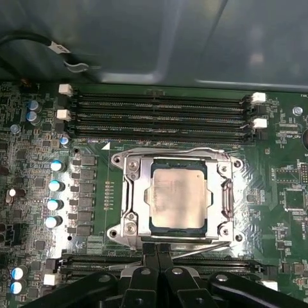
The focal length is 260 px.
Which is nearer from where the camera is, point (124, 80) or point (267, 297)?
point (267, 297)

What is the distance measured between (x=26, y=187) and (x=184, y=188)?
0.119m

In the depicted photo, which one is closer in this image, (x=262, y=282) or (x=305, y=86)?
(x=262, y=282)

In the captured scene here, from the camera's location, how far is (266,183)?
0.202m

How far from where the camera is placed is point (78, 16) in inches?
5.50

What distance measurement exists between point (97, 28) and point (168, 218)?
0.133m

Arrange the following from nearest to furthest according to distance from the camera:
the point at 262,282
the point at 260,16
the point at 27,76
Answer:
1. the point at 260,16
2. the point at 262,282
3. the point at 27,76

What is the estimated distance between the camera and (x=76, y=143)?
0.645ft

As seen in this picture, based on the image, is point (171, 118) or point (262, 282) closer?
point (262, 282)

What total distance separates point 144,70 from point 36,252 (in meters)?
0.159

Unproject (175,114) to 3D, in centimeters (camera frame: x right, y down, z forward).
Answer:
(1.7, -3.2, 20.4)

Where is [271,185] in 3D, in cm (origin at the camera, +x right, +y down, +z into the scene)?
(9.1, 2.5, 20.2)

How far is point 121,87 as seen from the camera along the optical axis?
0.207 meters

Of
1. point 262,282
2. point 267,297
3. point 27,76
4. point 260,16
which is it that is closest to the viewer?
point 267,297

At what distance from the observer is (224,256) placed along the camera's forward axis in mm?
189

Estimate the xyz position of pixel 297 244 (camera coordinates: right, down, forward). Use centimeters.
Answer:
(10.8, 6.8, 19.6)

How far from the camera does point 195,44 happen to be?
0.523 feet

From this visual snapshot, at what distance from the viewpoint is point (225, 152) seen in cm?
20.4

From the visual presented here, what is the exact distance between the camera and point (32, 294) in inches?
6.85

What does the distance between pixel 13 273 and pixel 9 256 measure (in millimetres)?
15

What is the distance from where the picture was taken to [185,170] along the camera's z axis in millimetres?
191

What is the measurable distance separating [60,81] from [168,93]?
3.51 inches

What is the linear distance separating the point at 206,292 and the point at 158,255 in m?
0.053
